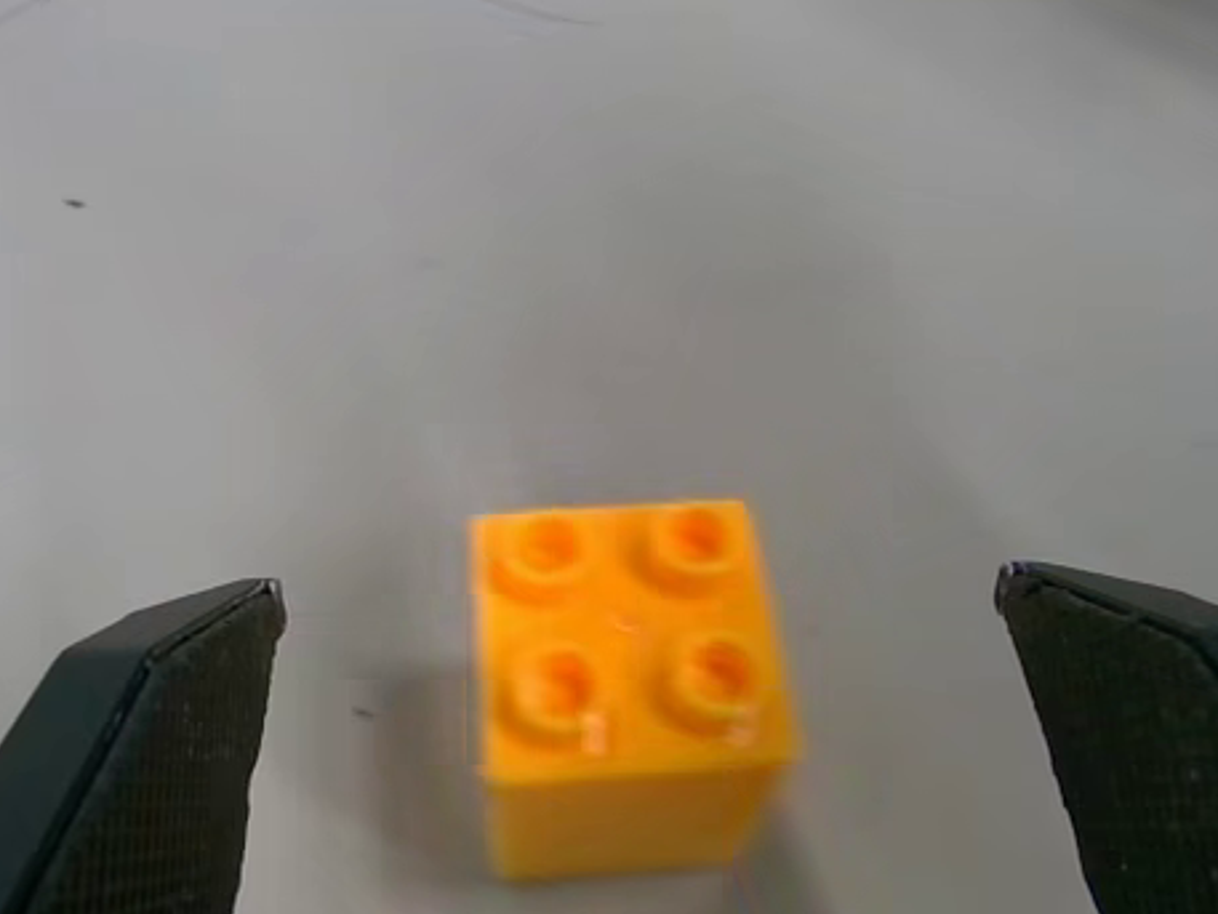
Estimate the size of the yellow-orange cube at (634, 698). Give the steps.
Actual span: about 4.4 cm
Opposite edges: (621, 507), (647, 868)
Apparent span = sqrt((647 - 621)^2 + (868 - 507)^2) = 362 px
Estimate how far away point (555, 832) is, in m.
0.116
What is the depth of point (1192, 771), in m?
0.072
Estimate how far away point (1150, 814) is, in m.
0.077
